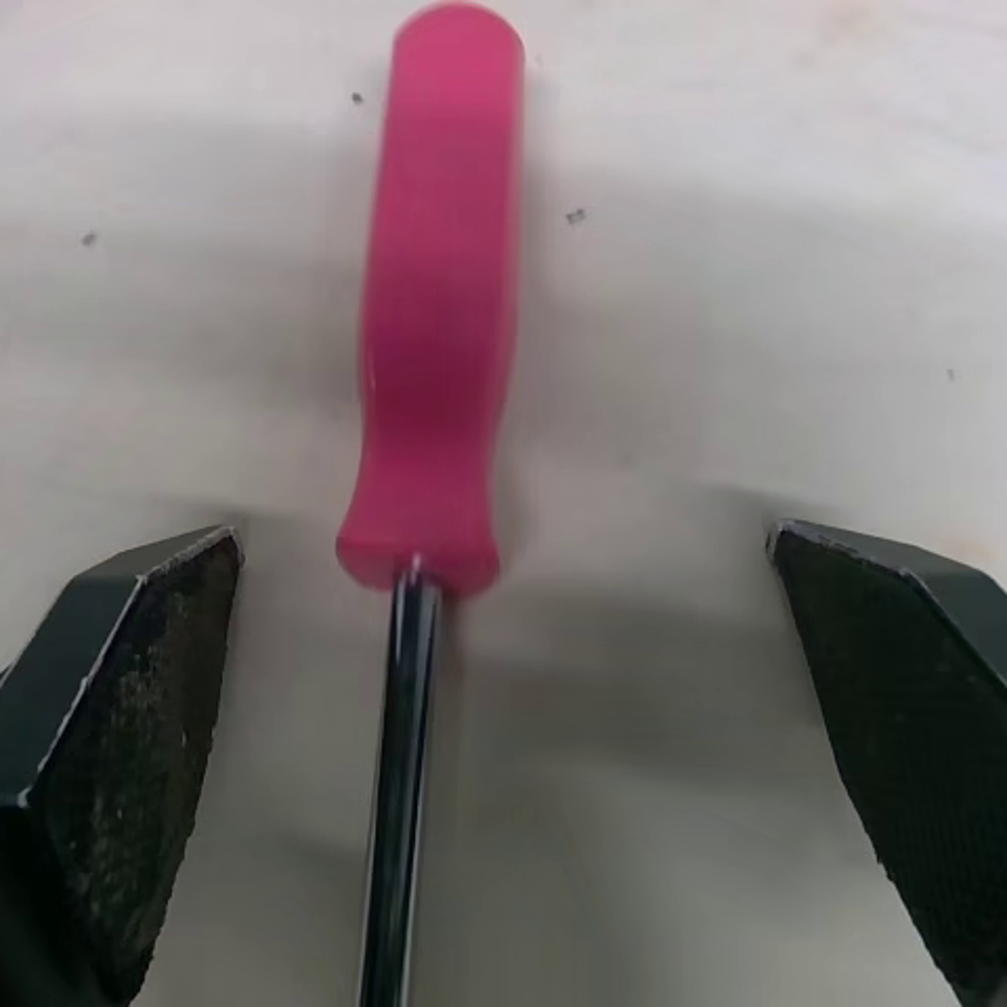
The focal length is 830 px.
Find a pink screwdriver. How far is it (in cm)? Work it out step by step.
Pixel: (437, 313)
Endpoints: (353, 501), (489, 510)
Size in the image = sqrt((489 - 353)^2 + (510 - 501)^2) = 136 px
True size: about 1.6 cm
Distance from the camera = focal length * true size / size in the image = 830 * 1.6 / 136 = 9.8 cm
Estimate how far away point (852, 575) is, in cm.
8.1
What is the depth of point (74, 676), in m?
0.06
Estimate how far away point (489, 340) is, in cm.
10.0
